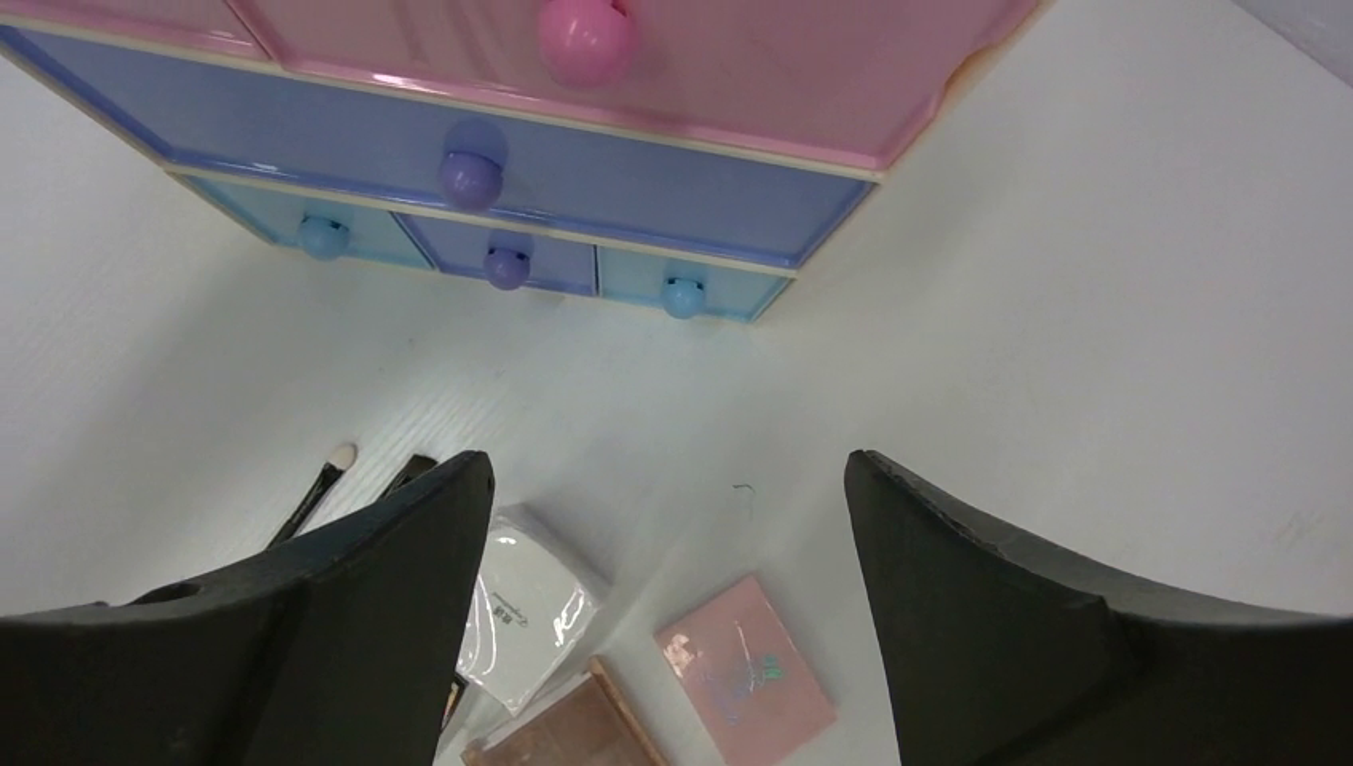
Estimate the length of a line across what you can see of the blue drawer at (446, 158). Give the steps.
Physical size ≈ 22.1 cm
Edges: (75, 92), (832, 228)
Size in the image = √((832 − 75)² + (228 − 92)²) = 769 px
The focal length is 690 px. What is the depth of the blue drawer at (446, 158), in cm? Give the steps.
Distance = focal length × physical size ÷ size in the image = 690 × 22.1 ÷ 769 = 19.8 cm
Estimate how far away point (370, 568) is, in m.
0.090
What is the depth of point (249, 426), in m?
0.304
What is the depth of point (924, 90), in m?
0.143
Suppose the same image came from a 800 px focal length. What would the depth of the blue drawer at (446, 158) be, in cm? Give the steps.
Distance = focal length × physical size ÷ size in the image = 800 × 22.1 ÷ 769 = 23.0 cm
